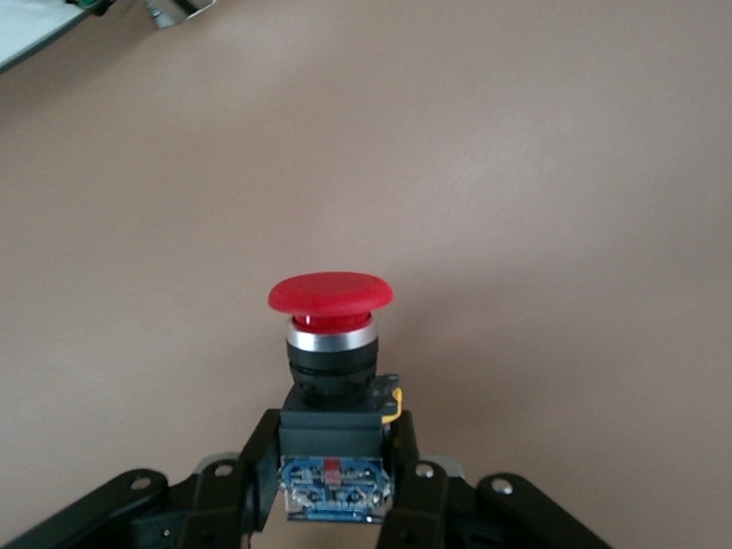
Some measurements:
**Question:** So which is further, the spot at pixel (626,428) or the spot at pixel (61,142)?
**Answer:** spot at pixel (61,142)

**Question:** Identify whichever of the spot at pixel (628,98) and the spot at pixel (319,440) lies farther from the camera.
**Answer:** spot at pixel (628,98)

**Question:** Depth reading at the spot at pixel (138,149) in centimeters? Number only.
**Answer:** 37.1

